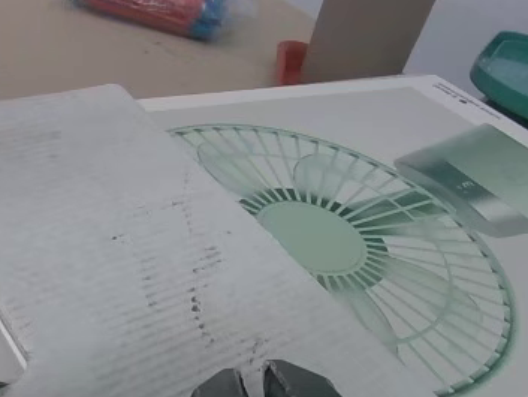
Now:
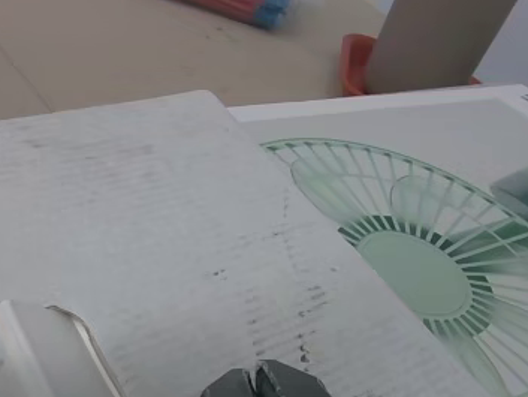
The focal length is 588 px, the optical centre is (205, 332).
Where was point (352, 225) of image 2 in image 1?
[253, 197]
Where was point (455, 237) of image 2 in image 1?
[355, 205]
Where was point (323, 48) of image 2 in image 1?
[264, 58]
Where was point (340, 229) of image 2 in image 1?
[241, 201]
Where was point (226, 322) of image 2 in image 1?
[120, 279]
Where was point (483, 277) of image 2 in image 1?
[380, 239]
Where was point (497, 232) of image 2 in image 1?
[397, 201]
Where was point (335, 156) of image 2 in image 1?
[242, 139]
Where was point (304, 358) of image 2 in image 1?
[195, 308]
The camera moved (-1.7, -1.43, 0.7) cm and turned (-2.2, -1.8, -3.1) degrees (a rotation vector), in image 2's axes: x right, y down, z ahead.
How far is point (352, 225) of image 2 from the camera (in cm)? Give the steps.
Same point in image 1: (253, 197)
Lens distortion: small
Without the rotation = (253, 197) rotated by (2.2, 1.8, 3.1) degrees = (280, 176)
Disparity in x = 280 − 352 = -72 px
Pixels from centre = 280 − 205 = 75 px
Depth = (focal length × move right − pixels from centre × move ahead) ÷ disparity = (588 × (-1.7) − 75 × 0.7) ÷ (-72) = (-999.6 − 52.5) ÷ (-72) = -1052.1 ÷ (-72) = 14.6 cm
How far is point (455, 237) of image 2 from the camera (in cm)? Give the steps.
Same point in image 1: (355, 205)
Lens distortion: small
Without the rotation = (355, 205) rotated by (2.2, 1.8, 3.1) degrees = (384, 189)
Disparity in x = 384 − 455 = -71 px
Pixels from centre = 384 − 205 = 179 px
Depth = (focal length × move right − pixels from centre × move ahead) ÷ disparity = (588 × (-1.7) − 179 × 0.7) ÷ (-71) = (-999.6 − 125.3) ÷ (-71) = -1124.9 ÷ (-71) = 15.8 cm
